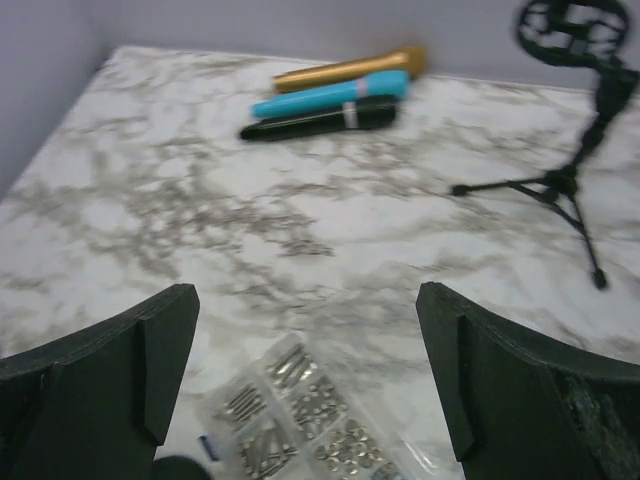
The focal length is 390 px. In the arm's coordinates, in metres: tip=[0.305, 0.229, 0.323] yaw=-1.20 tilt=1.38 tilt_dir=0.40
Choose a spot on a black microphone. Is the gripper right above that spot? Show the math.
Black microphone: pixel (372, 112)
Spot straight below the gripper: (364, 399)
Error right in the picture ≈ 0.036 m
Error up in the picture ≈ 0.363 m
Picture right, in the arm's axes = (cos(yaw), sin(yaw)) = (cos(-1.20), sin(-1.20)) = (0.362, -0.932)
Picture up, in the arm's axes = (-sin(yaw), cos(yaw)) = (0.932, 0.362)
Move = error right × picture right + error up × picture up = 0.036 × (0.362, -0.932) + 0.363 × (0.932, 0.362) = (0.351, 0.098) m
New position = tip + move = (0.305, 0.229) + (0.351, 0.098) = (0.656, 0.327) m
Length of the move = √(0.351² + 0.098²) = 0.364 m
Lined up (within 0.02 m)? 0.364 ≥ 0.02, so no
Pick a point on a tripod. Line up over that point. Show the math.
Tripod: pixel (618, 80)
Spot straight below the gripper: (364, 399)
Error right in the picture ≈ 0.227 m
Error up in the picture ≈ 0.204 m
Picture right, in the arm's axes = (cos(yaw), sin(yaw)) = (cos(-1.20), sin(-1.20)) = (0.362, -0.932)
Picture up, in the arm's axes = (-sin(yaw), cos(yaw)) = (0.932, 0.362)
Move = error right × picture right + error up × picture up = 0.227 × (0.362, -0.932) + 0.204 × (0.932, 0.362) = (0.272, -0.138) m
New position = tip + move = (0.305, 0.229) + (0.272, -0.138) = (0.577, 0.091) m
Length of the move = √(0.272² + (-0.138)²) = 0.305 m
Lined up before the move (within 0.02 m)? 0.305 ≥ 0.02, so no
